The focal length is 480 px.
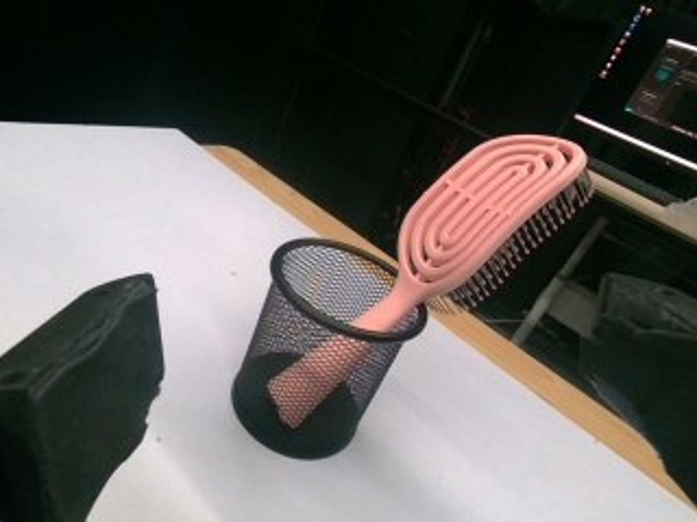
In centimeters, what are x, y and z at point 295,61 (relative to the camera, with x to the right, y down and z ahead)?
(-16.2, -60.3, 142.4)

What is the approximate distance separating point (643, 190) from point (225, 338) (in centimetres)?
133.5

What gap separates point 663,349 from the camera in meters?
0.073

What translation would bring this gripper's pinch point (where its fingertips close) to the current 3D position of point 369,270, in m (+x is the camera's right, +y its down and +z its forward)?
(0.007, 0.000, 0.184)

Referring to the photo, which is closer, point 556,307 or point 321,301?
point 321,301

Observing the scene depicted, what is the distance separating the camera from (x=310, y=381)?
248 millimetres

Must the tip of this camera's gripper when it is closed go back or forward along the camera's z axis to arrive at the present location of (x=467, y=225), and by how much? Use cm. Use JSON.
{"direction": "forward", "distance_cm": 14.7}

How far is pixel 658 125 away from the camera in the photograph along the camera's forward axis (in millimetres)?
1351

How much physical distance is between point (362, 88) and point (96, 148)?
2.945 feet

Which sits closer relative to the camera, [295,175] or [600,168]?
[600,168]

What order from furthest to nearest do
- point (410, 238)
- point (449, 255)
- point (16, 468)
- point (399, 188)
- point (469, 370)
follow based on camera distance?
1. point (399, 188)
2. point (469, 370)
3. point (410, 238)
4. point (449, 255)
5. point (16, 468)

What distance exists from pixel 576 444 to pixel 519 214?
0.787 ft

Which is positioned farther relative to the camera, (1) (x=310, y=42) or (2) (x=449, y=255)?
(1) (x=310, y=42)

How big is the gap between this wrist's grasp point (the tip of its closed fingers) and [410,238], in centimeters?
17.9

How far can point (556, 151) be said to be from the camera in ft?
0.857

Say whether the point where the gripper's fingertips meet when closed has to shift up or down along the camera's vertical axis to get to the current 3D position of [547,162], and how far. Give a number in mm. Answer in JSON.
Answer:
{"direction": "up", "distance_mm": 62}

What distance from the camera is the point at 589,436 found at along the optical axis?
0.395m

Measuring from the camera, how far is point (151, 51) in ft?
4.018

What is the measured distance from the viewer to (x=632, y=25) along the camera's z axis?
133.0 centimetres

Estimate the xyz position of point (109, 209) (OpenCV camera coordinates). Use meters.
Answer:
(-0.210, -0.045, 0.410)

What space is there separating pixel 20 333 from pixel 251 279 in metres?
0.175

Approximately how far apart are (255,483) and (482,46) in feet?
6.271

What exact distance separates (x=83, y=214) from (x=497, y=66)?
66.79 inches

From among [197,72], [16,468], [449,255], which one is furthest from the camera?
[197,72]

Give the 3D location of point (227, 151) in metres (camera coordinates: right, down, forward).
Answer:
(-0.178, -0.162, 0.692)

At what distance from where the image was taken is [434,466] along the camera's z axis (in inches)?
11.92

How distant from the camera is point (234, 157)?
67.9cm
